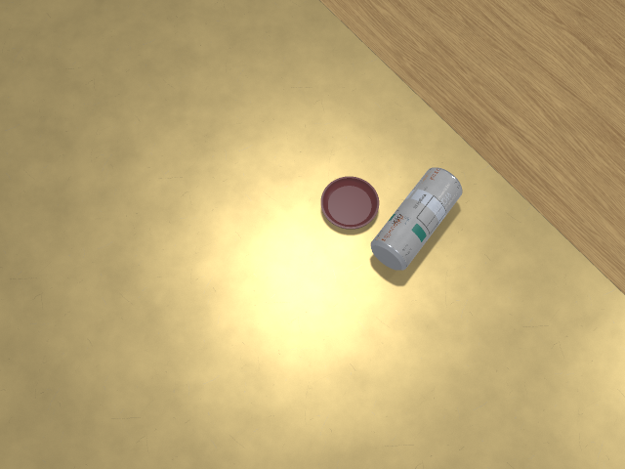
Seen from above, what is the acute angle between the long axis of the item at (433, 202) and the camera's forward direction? 36 deg.
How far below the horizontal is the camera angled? 66 deg.
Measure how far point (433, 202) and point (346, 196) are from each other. 119 millimetres.
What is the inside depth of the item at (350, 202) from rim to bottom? 9 millimetres.
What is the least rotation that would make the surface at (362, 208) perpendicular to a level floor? 90 deg.
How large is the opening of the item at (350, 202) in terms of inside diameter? 70 millimetres.
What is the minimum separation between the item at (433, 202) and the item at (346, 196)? 22 millimetres.
